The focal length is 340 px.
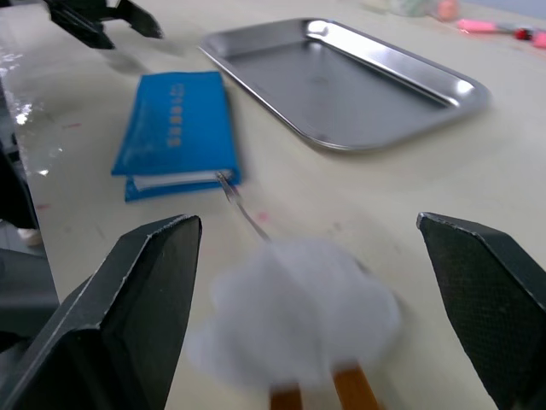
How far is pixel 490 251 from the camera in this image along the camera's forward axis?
68mm

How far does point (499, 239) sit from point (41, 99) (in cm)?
44.3

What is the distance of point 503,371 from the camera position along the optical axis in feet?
0.213

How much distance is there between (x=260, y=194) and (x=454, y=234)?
0.561 ft

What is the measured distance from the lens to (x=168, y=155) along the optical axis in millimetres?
246

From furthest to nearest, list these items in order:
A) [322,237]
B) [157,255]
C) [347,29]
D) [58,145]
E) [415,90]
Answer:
[347,29]
[415,90]
[58,145]
[322,237]
[157,255]

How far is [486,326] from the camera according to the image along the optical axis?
2.73 inches

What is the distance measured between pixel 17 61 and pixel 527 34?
760 millimetres

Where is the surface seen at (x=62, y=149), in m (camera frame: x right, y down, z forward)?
(-0.187, -0.046, 0.295)

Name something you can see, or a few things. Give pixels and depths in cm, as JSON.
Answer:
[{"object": "pack", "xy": [177, 131], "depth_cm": 27.1}]

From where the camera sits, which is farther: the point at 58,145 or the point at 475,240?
the point at 58,145

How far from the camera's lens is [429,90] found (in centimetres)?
36.8

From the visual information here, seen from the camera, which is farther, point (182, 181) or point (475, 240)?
point (182, 181)

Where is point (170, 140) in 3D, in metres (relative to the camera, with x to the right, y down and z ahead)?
(-0.079, -0.047, 0.260)

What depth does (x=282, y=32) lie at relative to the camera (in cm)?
46.6

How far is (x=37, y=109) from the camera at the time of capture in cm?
35.0

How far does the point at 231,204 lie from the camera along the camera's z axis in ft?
0.784
